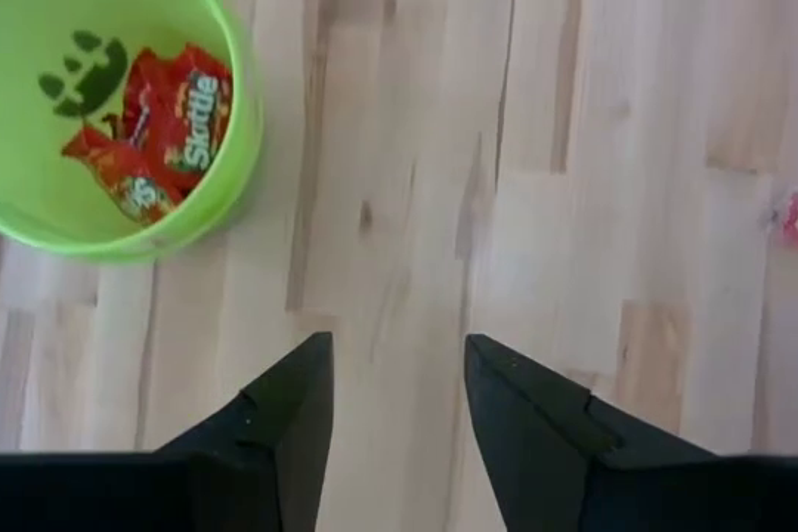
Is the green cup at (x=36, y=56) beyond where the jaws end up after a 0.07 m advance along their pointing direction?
Yes
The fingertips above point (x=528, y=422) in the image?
Yes
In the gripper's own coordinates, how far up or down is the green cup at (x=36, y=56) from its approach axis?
Up by 0.077 m
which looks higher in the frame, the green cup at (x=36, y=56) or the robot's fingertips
The green cup at (x=36, y=56)
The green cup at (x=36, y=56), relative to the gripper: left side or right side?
Left
